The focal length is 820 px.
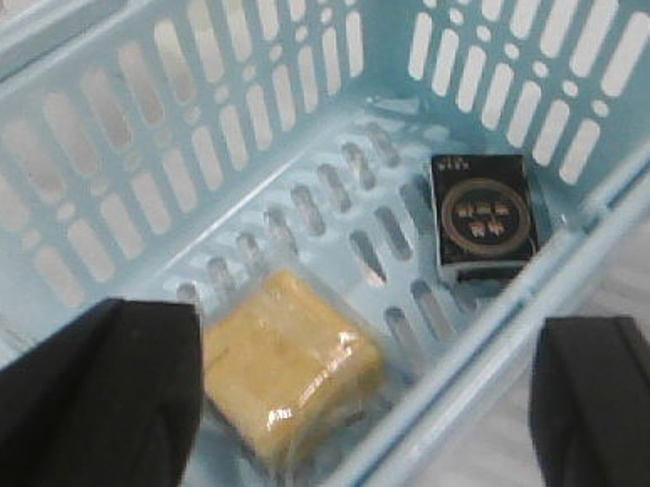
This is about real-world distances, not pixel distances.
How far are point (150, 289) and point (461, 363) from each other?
25.3 centimetres

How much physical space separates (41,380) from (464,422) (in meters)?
0.17

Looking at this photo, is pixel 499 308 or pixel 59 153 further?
pixel 59 153

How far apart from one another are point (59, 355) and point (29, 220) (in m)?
0.29

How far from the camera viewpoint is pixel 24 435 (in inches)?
3.34

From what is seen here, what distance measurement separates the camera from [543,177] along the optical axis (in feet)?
1.52

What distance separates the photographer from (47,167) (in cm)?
36.1

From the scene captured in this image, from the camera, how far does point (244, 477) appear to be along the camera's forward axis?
0.40m

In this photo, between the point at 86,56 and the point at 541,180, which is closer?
the point at 86,56

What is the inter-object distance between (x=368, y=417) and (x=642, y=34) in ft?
0.81

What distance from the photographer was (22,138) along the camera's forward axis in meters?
0.34

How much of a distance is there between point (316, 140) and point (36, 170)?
0.620 feet

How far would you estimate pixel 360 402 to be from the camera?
0.40 meters

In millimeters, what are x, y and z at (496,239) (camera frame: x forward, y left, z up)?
(435, -91, 2)

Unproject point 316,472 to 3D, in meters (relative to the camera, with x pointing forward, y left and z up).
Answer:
(0.393, 0.003, -0.105)

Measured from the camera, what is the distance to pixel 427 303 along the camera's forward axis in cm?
44.8

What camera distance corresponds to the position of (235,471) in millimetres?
404

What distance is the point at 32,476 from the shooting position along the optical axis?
8.5cm

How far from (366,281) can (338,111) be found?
115 millimetres

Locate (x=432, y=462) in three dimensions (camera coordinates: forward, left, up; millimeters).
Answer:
(244, -31, -63)

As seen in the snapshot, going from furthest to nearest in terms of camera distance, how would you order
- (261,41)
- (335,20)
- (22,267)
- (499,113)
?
(499,113)
(335,20)
(261,41)
(22,267)

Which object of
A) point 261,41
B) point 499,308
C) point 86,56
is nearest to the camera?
point 499,308
